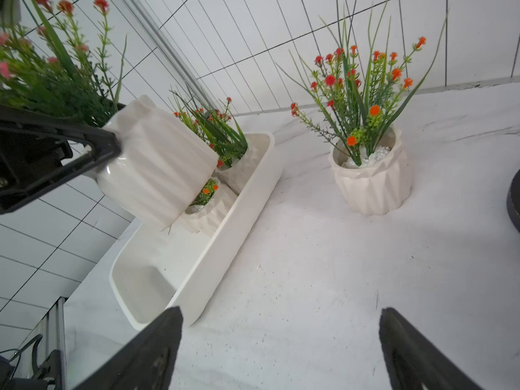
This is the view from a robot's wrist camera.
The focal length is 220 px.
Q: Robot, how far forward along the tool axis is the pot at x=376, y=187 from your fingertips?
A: Roughly 16.3 cm ahead of the tips.
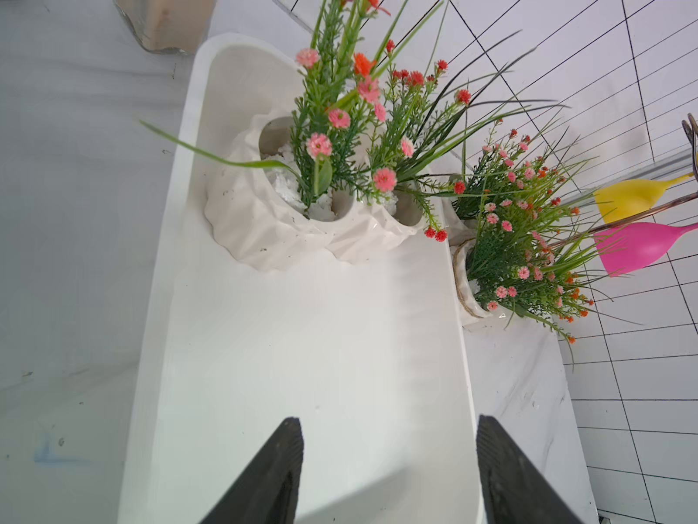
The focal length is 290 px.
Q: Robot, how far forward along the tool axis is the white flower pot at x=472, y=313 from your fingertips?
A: Roughly 19.9 cm ahead of the tips.
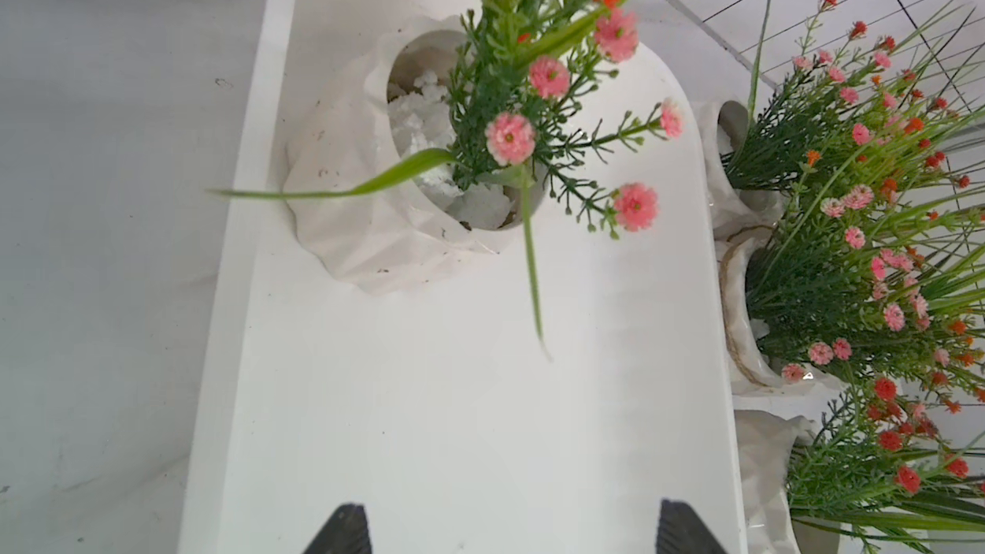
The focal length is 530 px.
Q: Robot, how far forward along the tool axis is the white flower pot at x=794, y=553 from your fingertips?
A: Roughly 11.1 cm ahead of the tips.
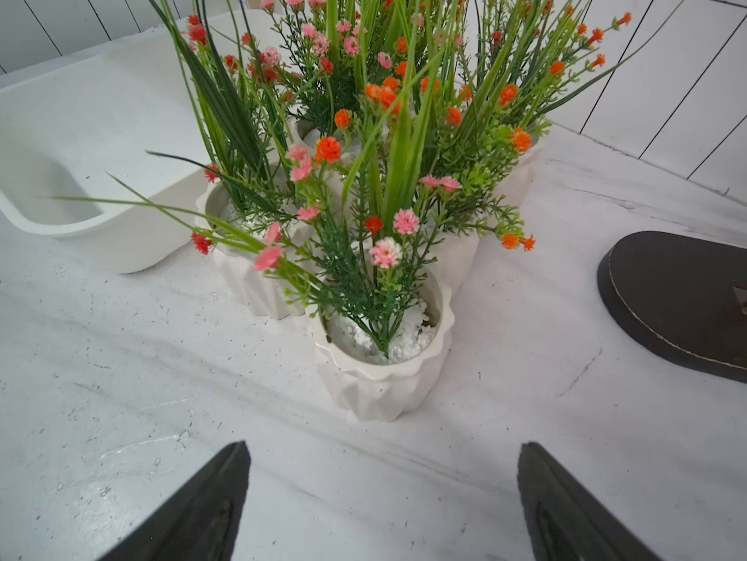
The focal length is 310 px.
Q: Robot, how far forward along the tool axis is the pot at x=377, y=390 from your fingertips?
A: Roughly 6.3 cm ahead of the tips.
